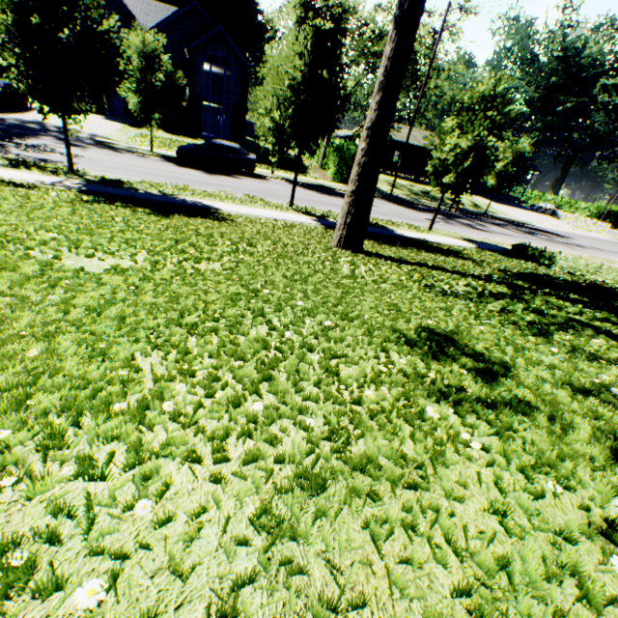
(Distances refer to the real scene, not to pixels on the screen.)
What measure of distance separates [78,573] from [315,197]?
1848 centimetres

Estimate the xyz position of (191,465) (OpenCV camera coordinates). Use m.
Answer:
(-0.58, 0.77, 1.52)

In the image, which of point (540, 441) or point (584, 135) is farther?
point (584, 135)

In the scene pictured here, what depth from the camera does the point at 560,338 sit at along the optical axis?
13.3 feet

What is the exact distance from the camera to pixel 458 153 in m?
12.8

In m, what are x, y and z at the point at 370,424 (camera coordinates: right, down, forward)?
(0.41, 0.76, 2.05)

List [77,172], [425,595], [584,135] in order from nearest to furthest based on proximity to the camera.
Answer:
[425,595], [77,172], [584,135]

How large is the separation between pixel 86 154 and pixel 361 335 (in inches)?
742

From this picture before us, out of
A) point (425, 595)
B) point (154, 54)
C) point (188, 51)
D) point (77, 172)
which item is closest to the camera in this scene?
point (425, 595)

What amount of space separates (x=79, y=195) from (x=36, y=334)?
8923 mm

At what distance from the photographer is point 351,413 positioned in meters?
2.19

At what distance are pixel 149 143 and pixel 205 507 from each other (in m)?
29.2

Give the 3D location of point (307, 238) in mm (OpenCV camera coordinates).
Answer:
(-41, -1981, 8742)

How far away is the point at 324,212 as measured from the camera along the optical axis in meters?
14.0

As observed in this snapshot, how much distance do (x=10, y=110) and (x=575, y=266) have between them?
119 feet

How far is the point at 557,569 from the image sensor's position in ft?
4.78

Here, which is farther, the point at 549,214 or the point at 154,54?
the point at 549,214

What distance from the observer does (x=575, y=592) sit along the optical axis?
138 cm

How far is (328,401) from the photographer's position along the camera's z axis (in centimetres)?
216

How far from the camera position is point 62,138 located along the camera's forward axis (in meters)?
18.3

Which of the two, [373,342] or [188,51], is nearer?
[373,342]

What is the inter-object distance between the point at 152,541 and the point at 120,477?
307 millimetres

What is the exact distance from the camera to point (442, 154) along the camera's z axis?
533 inches
